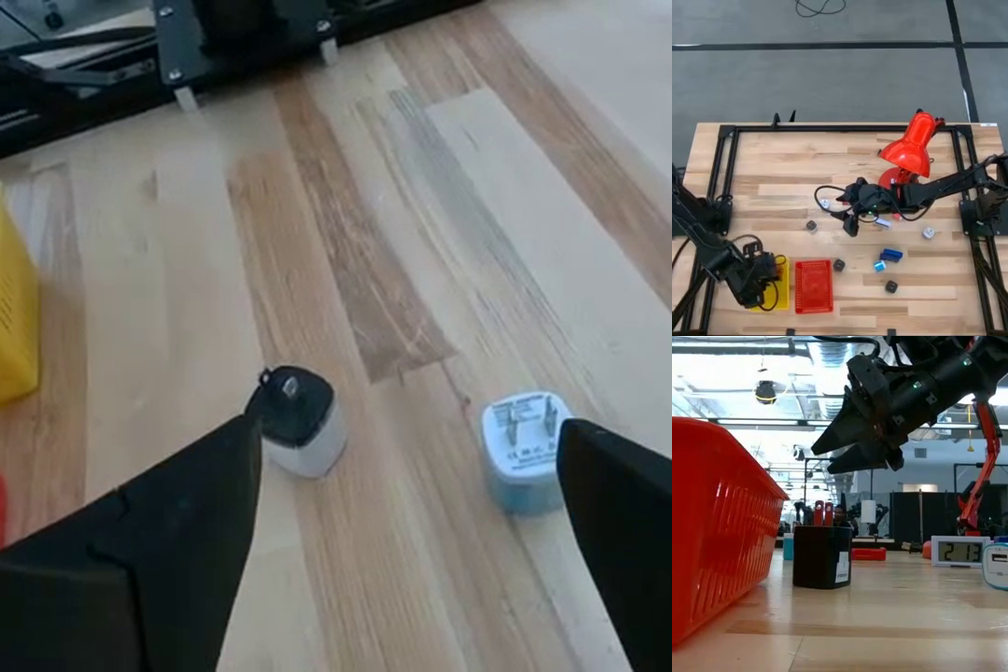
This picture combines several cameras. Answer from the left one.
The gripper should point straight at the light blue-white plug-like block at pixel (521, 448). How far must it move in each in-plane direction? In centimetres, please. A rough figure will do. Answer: The move is 4 cm right and 5 cm down.
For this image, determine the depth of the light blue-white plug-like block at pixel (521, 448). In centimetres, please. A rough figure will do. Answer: About 20 cm.
